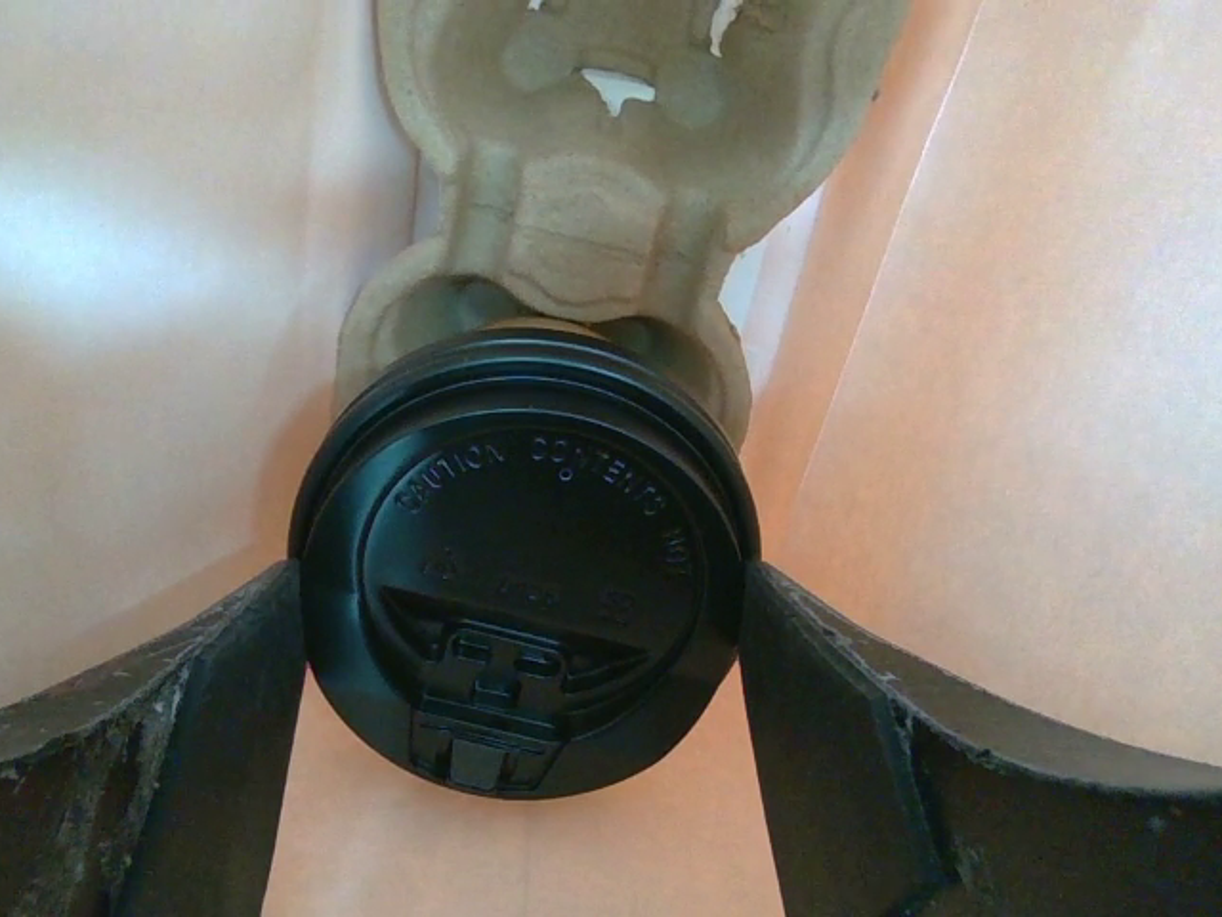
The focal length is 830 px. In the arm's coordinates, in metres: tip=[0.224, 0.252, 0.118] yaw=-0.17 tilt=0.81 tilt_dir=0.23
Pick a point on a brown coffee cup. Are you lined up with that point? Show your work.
Brown coffee cup: pixel (518, 554)
Going straight down, the gripper lands at: (526, 577)
Error right in the picture ≈ -0.006 m
Error up in the picture ≈ 0.011 m
Picture right, in the arm's axes = (cos(yaw), sin(yaw)) = (cos(-0.17), sin(-0.17)) = (0.986, -0.169)
Picture up, in the arm's axes = (-sin(yaw), cos(yaw)) = (0.169, 0.986)
Move = error right × picture right + error up × picture up = -0.006 × (0.986, -0.169) + 0.011 × (0.169, 0.986) = (-0.004, 0.012) m
New position = tip + move = (0.224, 0.252) + (-0.004, 0.012) = (0.220, 0.264) m
Distance to move = √((-0.004)² + 0.012²) = 0.013 m
Lined up (within 0.02 m)? 0.013 < 0.02, so yes
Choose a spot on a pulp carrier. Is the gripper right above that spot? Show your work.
Pulp carrier: pixel (596, 211)
Going straight down, the gripper lands at: (526, 577)
Error right in the picture ≈ 0.052 m
Error up in the picture ≈ 0.048 m
Picture right, in the arm's axes = (cos(yaw), sin(yaw)) = (cos(-0.17), sin(-0.17)) = (0.986, -0.169)
Picture up, in the arm's axes = (-sin(yaw), cos(yaw)) = (0.169, 0.986)
Move = error right × picture right + error up × picture up = 0.052 × (0.986, -0.169) + 0.048 × (0.169, 0.986) = (0.059, 0.039) m
New position = tip + move = (0.224, 0.252) + (0.059, 0.039) = (0.283, 0.291) m
Distance to move = √(0.059² + 0.039²) = 0.071 m
Lined up (within 0.02 m)? 0.071 ≥ 0.02, so no
